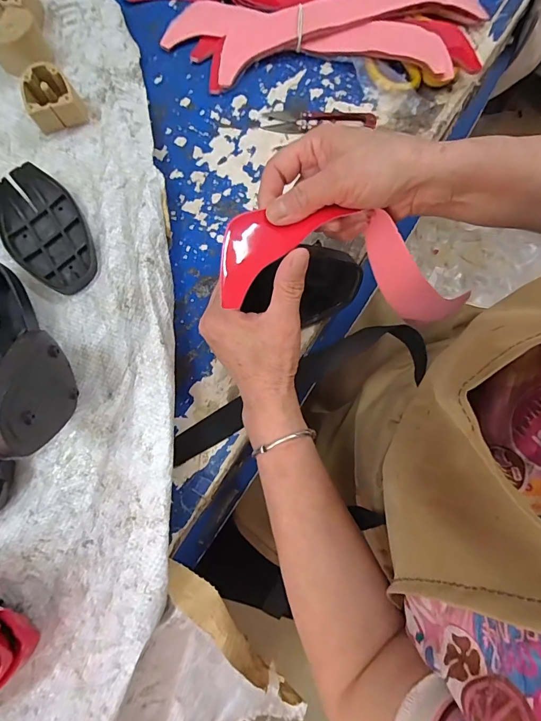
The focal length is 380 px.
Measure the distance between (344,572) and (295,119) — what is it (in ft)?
1.410

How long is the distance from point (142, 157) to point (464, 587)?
423 mm

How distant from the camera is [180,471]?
1.100ft

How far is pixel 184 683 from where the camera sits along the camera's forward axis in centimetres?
32.8

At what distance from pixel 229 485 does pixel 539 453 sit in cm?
30.4

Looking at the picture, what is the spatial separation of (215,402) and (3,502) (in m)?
0.196

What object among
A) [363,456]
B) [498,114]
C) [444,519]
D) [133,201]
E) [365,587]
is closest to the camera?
[444,519]

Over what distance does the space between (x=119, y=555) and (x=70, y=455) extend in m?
0.095

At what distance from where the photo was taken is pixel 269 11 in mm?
427

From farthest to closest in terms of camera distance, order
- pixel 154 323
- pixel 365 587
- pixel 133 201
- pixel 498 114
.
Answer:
1. pixel 498 114
2. pixel 133 201
3. pixel 154 323
4. pixel 365 587

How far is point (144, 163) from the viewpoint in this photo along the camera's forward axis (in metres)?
0.371

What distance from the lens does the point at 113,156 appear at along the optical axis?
0.390 meters

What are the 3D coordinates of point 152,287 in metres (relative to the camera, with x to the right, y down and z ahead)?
(-0.102, -0.064, 0.332)

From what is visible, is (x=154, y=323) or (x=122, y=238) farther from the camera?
(x=122, y=238)

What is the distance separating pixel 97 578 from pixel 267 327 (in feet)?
0.758

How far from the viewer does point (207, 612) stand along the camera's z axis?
295 mm

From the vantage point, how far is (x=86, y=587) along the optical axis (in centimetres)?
29.7

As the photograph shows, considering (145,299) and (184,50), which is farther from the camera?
(184,50)

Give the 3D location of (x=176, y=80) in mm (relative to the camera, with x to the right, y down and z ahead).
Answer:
(-104, -308, 422)

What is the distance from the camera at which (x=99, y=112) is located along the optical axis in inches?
16.22

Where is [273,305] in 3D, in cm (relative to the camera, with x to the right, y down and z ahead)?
(0.2, -3.9, 27.1)

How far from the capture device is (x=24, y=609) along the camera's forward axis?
1.015 feet

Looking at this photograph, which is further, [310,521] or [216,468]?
[216,468]
